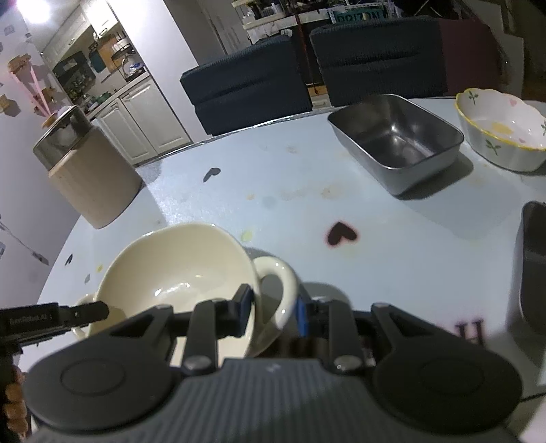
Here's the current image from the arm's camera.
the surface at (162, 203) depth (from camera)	37 centimetres
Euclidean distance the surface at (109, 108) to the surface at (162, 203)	251 centimetres
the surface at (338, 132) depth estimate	25 centimetres
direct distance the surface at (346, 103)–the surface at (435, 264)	64 centimetres
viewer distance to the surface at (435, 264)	17 centimetres
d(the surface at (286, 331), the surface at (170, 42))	213 centimetres
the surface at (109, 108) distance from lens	197 centimetres
